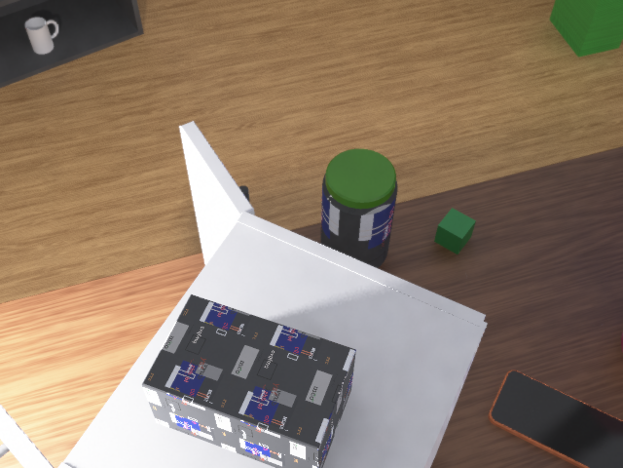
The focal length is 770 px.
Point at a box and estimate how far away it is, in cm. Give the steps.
Position in the image: (250, 385)
Edges: (226, 447), (268, 321)
Size in the image = √((268 − 226)² + (447 − 321)²) = 133 px
Physical size ≈ 9.0 cm
Depth = focal length × physical size ÷ size in the image = 770 × 9.0 ÷ 133 = 52.1 cm
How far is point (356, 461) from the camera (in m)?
0.52
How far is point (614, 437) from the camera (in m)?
0.82
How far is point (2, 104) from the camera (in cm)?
242.0
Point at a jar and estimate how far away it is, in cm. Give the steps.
Position in the image: (358, 205)
Edges: (322, 201), (393, 211)
Size in the image = √((393 − 322)² + (211 − 201)²) = 72 px
Physical size ≈ 8.1 cm
Depth = focal length × physical size ÷ size in the image = 770 × 8.1 ÷ 72 = 86.6 cm
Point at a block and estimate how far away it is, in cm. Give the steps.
Position in the image: (455, 231)
Edges: (445, 246), (463, 214)
Size in the image = √((463 − 445)² + (246 − 214)²) = 37 px
Physical size ≈ 4.6 cm
Depth = focal length × physical size ÷ size in the image = 770 × 4.6 ÷ 37 = 95.7 cm
